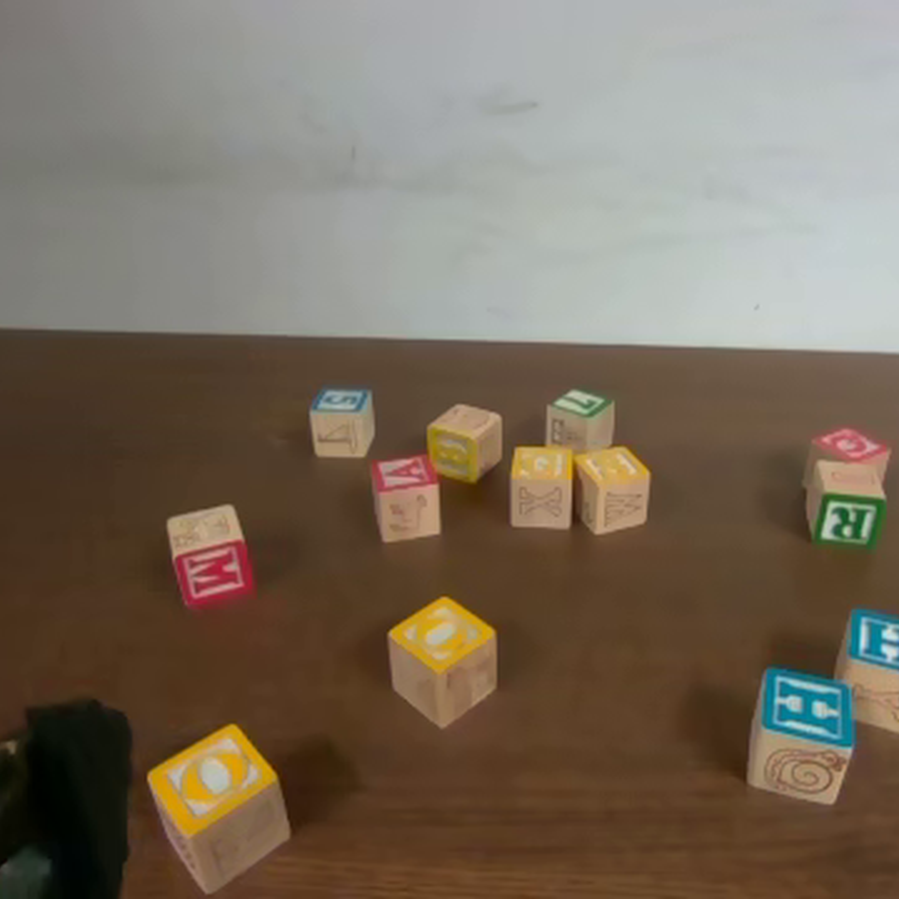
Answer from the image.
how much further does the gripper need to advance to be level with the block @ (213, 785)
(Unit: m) around 0.107 metres
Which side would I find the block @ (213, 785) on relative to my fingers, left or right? left
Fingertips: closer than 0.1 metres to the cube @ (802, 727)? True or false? false
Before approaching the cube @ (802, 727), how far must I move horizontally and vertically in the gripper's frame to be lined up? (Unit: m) 0.093 metres right, 0.130 metres down
